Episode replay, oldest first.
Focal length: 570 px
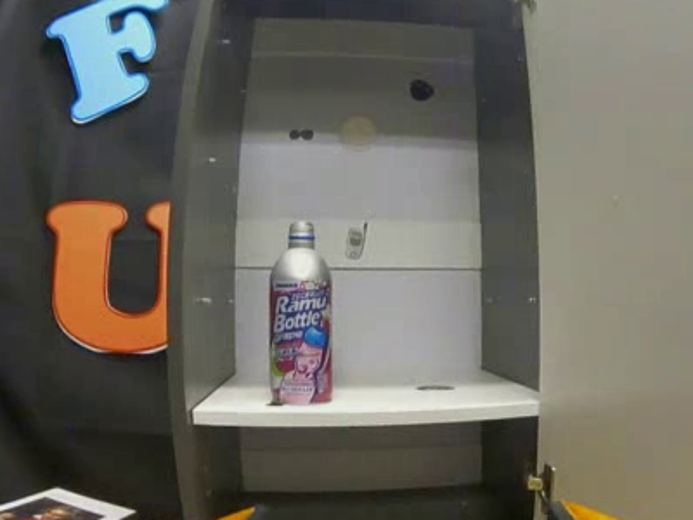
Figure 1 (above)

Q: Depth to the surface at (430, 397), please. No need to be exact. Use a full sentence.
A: The z-distance from the camera to the surface at (430, 397) is 22 in.
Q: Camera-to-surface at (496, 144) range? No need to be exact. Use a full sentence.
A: The z-distance from the camera to the surface at (496, 144) is 27 in.
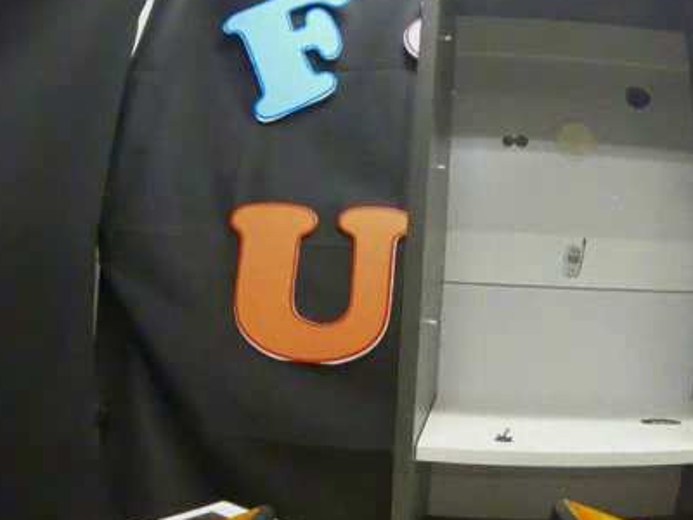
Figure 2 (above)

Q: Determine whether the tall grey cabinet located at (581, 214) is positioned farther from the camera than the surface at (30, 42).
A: no
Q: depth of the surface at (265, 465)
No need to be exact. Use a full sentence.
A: The range from the camera to the surface at (265, 465) is 34 in.
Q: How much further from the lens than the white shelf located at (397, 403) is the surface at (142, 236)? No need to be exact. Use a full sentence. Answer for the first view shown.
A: Relative to the white shelf located at (397, 403), the surface at (142, 236) is further back by 16 in.
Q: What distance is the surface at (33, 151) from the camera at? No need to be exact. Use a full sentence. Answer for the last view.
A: From the lens, the surface at (33, 151) is about 33 in away.
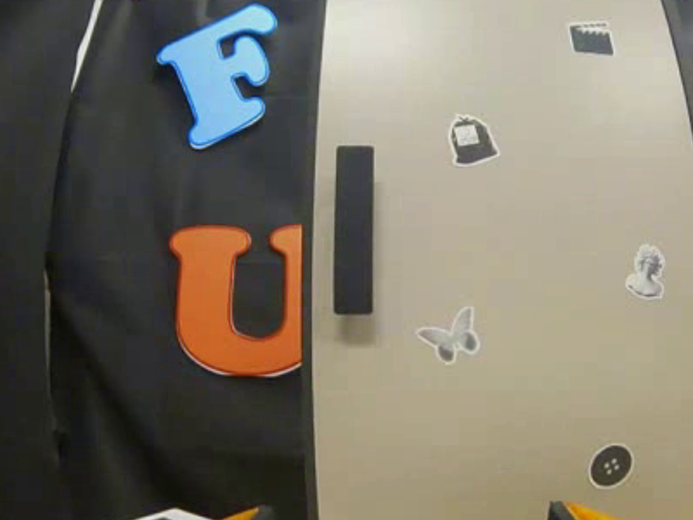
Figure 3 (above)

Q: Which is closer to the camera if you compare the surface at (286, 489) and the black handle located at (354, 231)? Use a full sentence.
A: Measured from the camera, the closer of the surface at (286, 489) and the black handle located at (354, 231) is the black handle located at (354, 231).
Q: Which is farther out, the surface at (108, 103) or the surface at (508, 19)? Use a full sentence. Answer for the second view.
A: Between the surface at (108, 103) and the surface at (508, 19), the one lying at greater depth is the surface at (108, 103).
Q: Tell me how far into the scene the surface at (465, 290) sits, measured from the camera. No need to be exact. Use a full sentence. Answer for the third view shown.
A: Looking through the camera, the surface at (465, 290) is about 17 in away.
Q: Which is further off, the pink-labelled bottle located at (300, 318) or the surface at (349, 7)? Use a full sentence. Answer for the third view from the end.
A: Between the surface at (349, 7) and the pink-labelled bottle located at (300, 318), the one that lies farther from the camera is the surface at (349, 7).
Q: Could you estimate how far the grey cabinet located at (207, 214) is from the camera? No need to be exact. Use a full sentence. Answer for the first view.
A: The camera sees the grey cabinet located at (207, 214) at a depth of 23 in.
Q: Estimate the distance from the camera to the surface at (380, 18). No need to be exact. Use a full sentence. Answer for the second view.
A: Relative to the camera, the surface at (380, 18) sits at a depth of 40 in.
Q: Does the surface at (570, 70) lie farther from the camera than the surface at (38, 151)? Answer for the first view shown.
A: no
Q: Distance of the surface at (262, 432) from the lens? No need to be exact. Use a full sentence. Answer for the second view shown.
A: The range from the camera to the surface at (262, 432) is 35 in.
